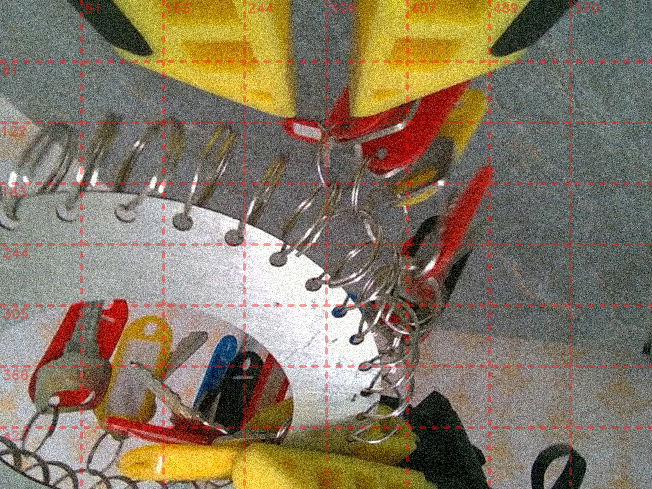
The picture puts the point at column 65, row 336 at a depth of 15.0 cm.
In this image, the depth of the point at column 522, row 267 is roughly 44.2 cm.
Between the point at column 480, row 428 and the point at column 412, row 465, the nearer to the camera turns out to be the point at column 412, row 465.
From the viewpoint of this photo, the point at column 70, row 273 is 8.7 cm away.
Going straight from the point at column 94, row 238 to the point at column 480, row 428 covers 65.3 cm.
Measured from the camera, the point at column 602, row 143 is 29.1 cm away.
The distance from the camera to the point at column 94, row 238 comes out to 8.5 cm.
